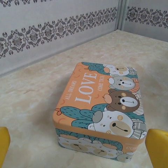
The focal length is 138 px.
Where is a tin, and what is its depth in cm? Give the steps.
Position in the image: (99, 101)
Edge pixels: (60, 98), (144, 119)
Apparent size = sqrt((144 - 60)^2 + (119 - 98)^2) = 87 px
Physical size ≈ 12.7 cm
Depth = focal length * physical size / apparent size = 138 * 12.7 / 87 = 20.1 cm
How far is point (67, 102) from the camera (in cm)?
21.7
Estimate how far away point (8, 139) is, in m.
0.094
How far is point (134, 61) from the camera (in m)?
0.464
